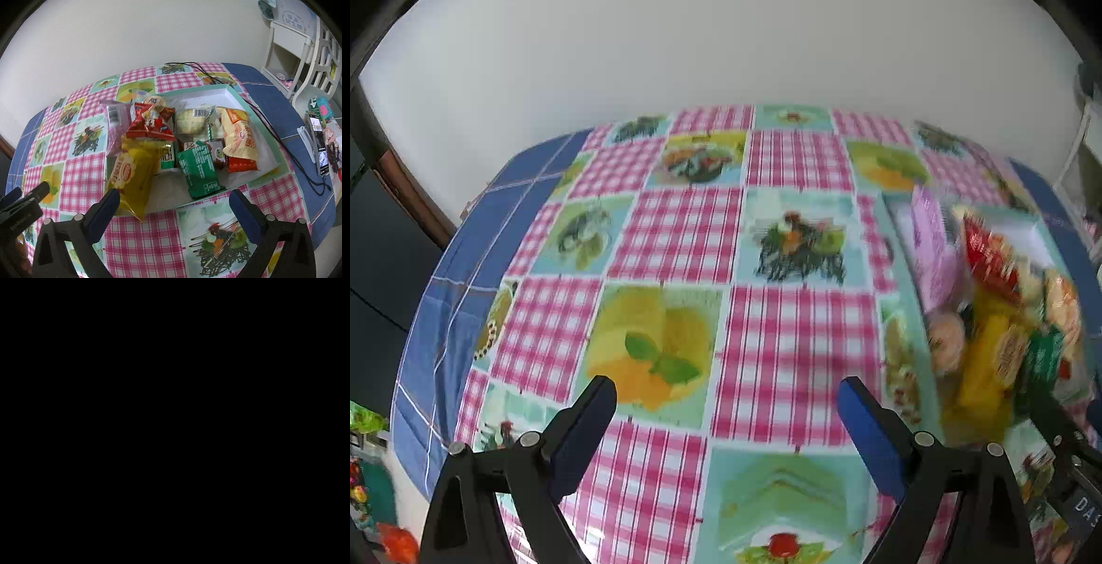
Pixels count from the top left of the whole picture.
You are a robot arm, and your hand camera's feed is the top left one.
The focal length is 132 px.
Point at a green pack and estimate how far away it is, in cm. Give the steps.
Pixel: (199, 169)
Endpoints: (184, 175), (214, 164)
Size in pixels = sqrt((214 - 184)^2 + (175 - 164)^2) = 32 px
Physical size ≈ 4.1 cm
Distance from the camera = focal length * physical size / size in pixels = 132 * 4.1 / 32 = 16.9 cm
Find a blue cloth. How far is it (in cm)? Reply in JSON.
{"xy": [278, 102], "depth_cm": 30.2}
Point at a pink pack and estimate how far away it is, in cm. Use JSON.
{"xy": [116, 128], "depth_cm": 19.4}
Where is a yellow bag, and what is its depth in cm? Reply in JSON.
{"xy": [132, 173], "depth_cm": 14.3}
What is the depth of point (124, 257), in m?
0.143
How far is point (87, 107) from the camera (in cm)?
33.1
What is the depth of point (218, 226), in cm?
16.4
